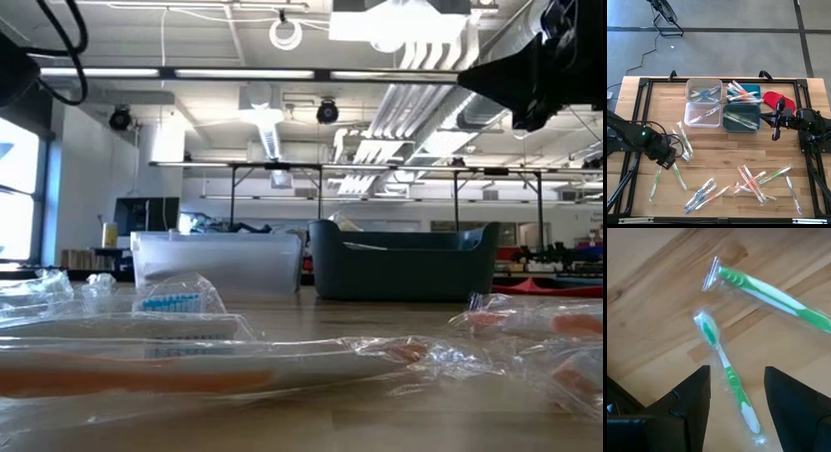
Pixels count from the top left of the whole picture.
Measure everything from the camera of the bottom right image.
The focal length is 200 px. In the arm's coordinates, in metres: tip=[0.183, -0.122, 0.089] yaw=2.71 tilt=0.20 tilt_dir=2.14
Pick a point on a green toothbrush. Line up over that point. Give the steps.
Green toothbrush: at (729, 380)
Where the gripper would land: (714, 324)
Gap right in the picture ≈ 0.015 m
Gap up in the picture ≈ -0.064 m
Picture right, in the arm's axes = (cos(yaw), sin(yaw)) = (cos(2.71), sin(2.71)) = (-0.908, 0.418)
Picture up, in the arm's axes = (-sin(yaw), cos(yaw)) = (-0.418, -0.908)
Move = gap right * picture right + gap up * picture up = 0.015 * (-0.908, 0.418) + (-0.064) * (-0.418, -0.908) = (0.013, 0.064) m
Target = tip + move = (0.183, -0.122) + (0.013, 0.064) = (0.196, -0.058) m
Length of the move = sqrt(0.013^2 + 0.064^2) = 0.065 m
Lined up already (within 0.02 m)? 0.065 >= 0.02, so no
